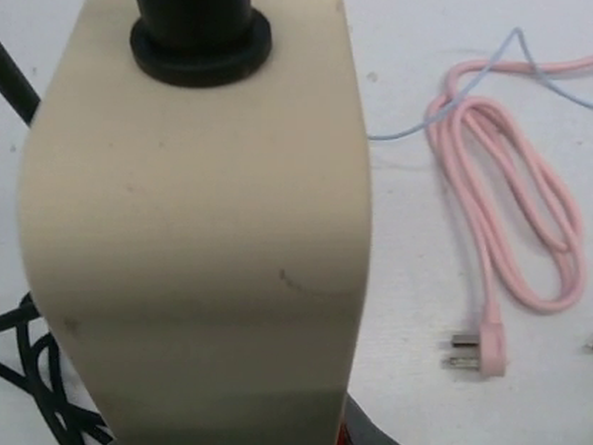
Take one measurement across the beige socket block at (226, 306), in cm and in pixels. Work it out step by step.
Actual span ≈ 3.0 cm
Endpoints: (35, 298), (360, 312)
Apparent span = √((360 − 35)² + (312 − 298)²) = 325 px
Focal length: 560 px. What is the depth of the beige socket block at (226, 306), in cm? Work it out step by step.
Depth = focal length × actual span / apparent span = 560 × 3.0 / 325 = 5.2 cm
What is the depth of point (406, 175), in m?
0.42
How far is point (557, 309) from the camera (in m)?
0.40
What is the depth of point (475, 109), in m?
0.44
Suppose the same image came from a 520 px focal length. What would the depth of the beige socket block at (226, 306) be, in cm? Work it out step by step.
Depth = focal length × actual span / apparent span = 520 × 3.0 / 325 = 4.8 cm
